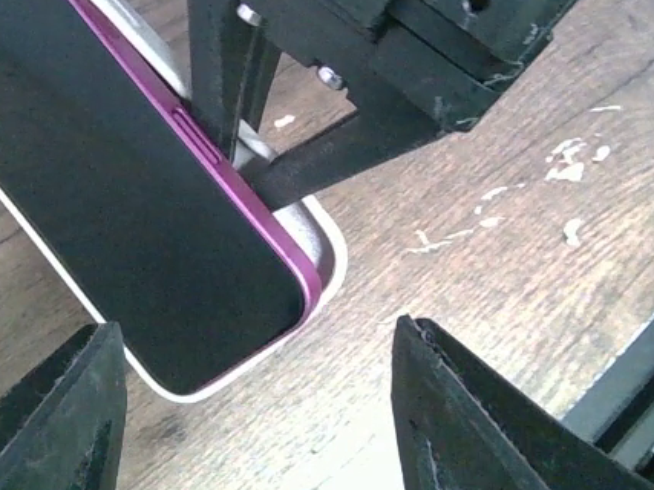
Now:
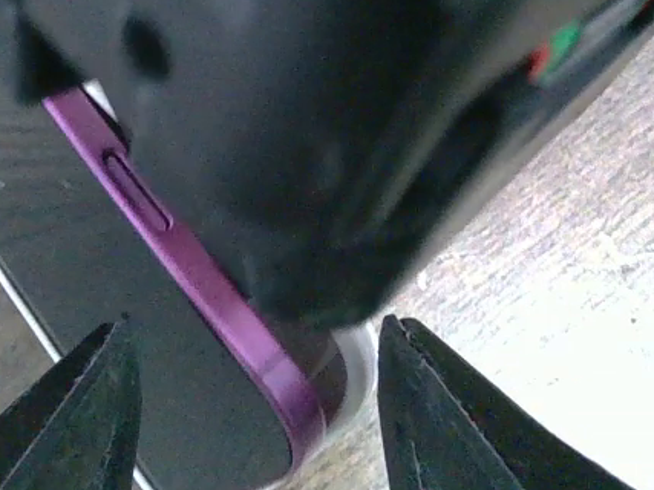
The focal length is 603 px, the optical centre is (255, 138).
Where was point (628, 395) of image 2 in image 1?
hidden
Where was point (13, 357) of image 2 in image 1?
[23, 321]
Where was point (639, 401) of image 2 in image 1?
hidden
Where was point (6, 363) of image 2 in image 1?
[19, 326]
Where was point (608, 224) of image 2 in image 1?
[422, 223]
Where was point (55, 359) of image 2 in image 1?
[57, 321]
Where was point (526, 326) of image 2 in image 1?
[374, 288]
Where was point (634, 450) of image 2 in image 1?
hidden
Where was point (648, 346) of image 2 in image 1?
[446, 297]
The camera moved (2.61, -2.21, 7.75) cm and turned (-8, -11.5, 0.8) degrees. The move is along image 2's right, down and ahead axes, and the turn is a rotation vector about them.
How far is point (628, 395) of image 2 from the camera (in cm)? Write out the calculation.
Same point in image 1: hidden, so can't triangulate
Depth by eye ~ 14.4 cm
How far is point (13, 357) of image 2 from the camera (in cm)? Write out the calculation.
Same point in image 1: (23, 321)
Lens distortion: small
With the camera's turn undone = (23, 321) rotated by (8, 11.5, -0.8) degrees = (160, 227)
Disparity in x = 160 - 13 = 147 px
Pixels from centre = 160 - 255 = -95 px
Depth = (focal length * move right - pixels from centre * move ahead) / disparity = (603 * 2.61 - (-95) * 7.75) / 147 = (1573.83 - (-736.25)) / 147 = 2310.08 / 147 = 15.7 cm
